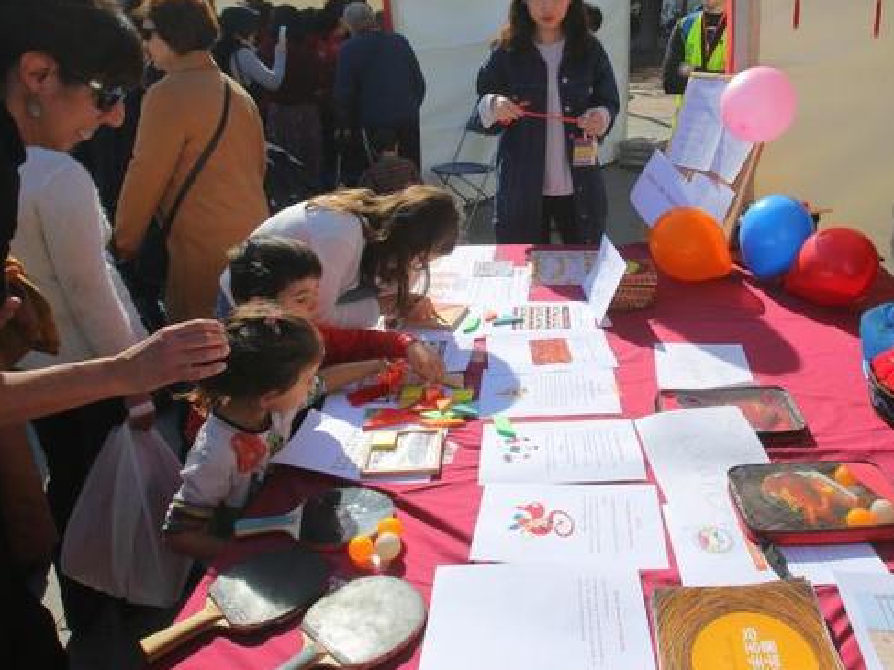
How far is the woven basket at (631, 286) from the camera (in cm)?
213.9
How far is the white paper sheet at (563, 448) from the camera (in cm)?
146.4
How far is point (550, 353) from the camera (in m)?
1.908
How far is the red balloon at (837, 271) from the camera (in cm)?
212.7
